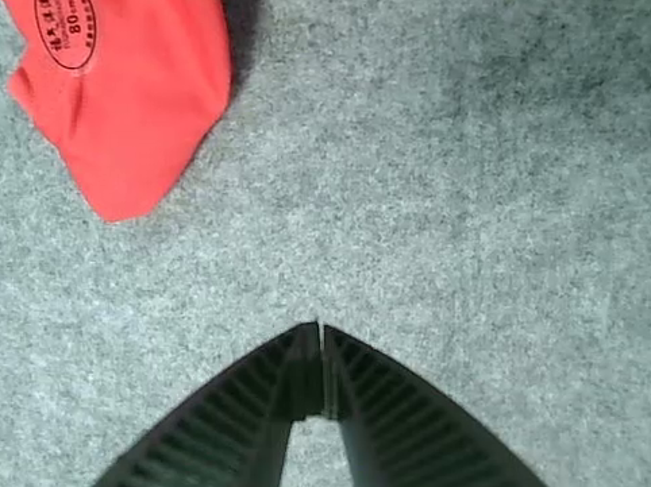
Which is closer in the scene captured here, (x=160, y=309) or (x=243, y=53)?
(x=243, y=53)

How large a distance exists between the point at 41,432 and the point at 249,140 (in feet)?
0.530

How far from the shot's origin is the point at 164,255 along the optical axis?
9.52 inches

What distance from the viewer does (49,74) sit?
8.42 inches

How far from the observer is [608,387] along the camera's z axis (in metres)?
0.215

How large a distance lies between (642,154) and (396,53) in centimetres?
8.8

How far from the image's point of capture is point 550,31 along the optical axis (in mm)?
194

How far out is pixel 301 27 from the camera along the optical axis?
8.29 inches

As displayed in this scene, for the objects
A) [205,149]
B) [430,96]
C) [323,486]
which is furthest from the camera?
[323,486]

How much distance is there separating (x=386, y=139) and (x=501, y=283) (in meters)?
0.066

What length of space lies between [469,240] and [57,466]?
0.205 meters

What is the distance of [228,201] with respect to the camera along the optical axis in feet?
0.758

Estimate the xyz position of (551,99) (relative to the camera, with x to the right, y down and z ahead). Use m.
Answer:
(0.075, -0.048, 0.199)

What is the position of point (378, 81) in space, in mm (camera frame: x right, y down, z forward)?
(18, -56, 209)

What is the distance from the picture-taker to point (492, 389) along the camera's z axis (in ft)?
0.741

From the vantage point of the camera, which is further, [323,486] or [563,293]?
[323,486]

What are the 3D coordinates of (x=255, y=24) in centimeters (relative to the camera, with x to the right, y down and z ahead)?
(-2.4, -7.6, 21.4)

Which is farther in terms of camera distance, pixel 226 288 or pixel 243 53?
pixel 226 288

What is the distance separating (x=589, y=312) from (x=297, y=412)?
0.440ft

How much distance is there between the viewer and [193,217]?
236 mm

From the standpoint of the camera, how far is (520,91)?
0.201 metres

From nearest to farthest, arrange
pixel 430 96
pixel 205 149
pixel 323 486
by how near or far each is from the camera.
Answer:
pixel 430 96 < pixel 205 149 < pixel 323 486

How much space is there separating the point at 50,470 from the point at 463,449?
0.243m
